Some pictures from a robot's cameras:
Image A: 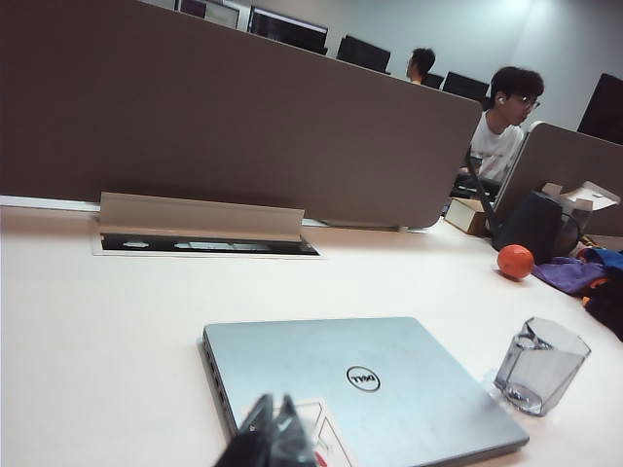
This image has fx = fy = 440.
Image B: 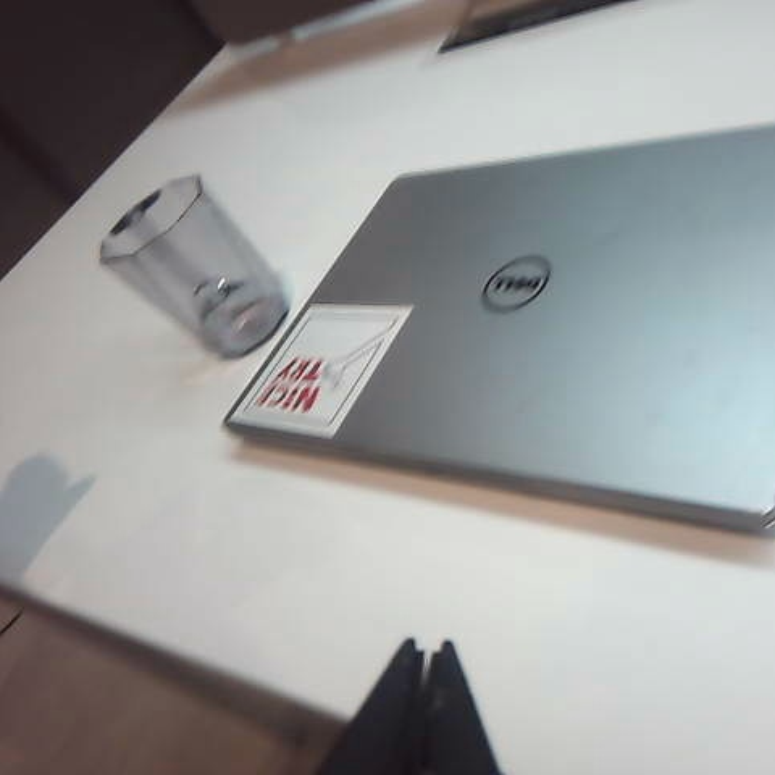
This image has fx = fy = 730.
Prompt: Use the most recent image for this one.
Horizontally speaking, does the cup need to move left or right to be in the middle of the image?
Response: Right

